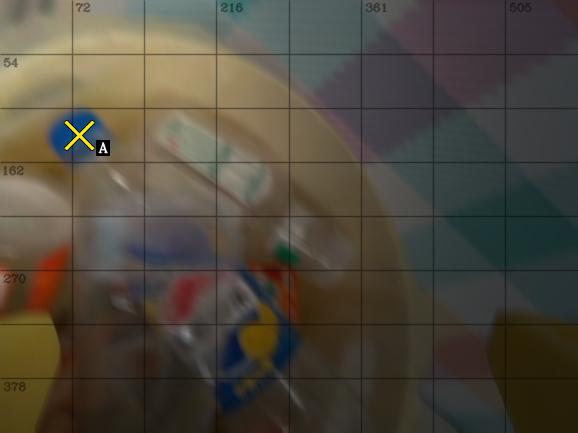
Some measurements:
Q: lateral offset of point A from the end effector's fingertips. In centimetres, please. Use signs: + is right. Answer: -10.1
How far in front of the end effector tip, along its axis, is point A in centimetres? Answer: 14.6
